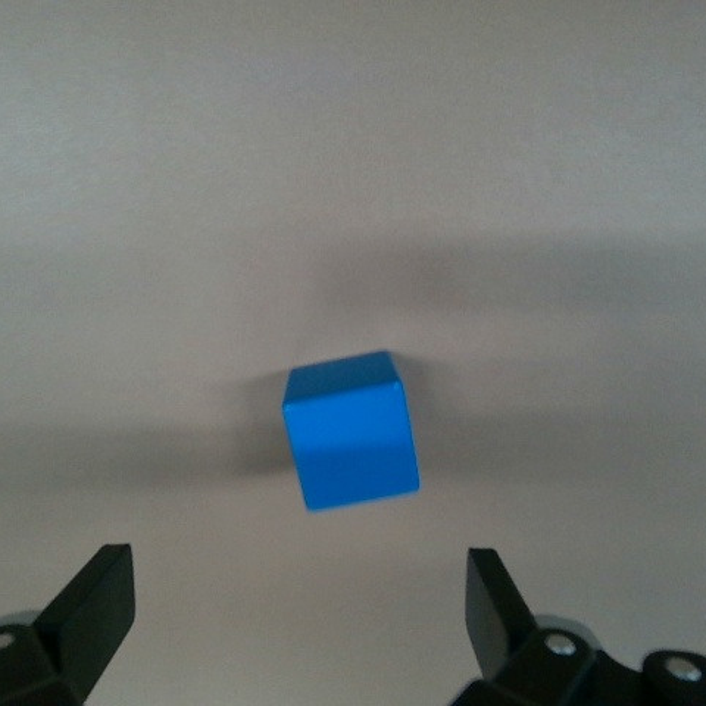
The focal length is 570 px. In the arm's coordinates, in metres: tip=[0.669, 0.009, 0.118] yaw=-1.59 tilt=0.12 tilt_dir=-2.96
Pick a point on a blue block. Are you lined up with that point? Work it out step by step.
Blue block: at (344, 408)
Where the gripper would land: (311, 461)
Offset right in the picture: about 0.014 m
Offset up in the picture: about 0.022 m
Picture right, in the arm's axes = (cos(yaw), sin(yaw)) = (cos(-1.59), sin(-1.59)) = (-0.019, -1.000)
Picture up, in the arm's axes = (-sin(yaw), cos(yaw)) = (1.000, -0.019)
Move = offset right * picture right + offset up * picture up = 0.014 * (-0.019, -1.000) + 0.022 * (1.000, -0.019) = (0.022, -0.014) m
Goal = tip + move = (0.669, 0.009) + (0.022, -0.014) = (0.691, -0.005) m
Distance to move = sqrt(0.022^2 + (-0.014)^2) = 0.026 m
Lined up (within 0.02 m)? 0.026 >= 0.02, so no
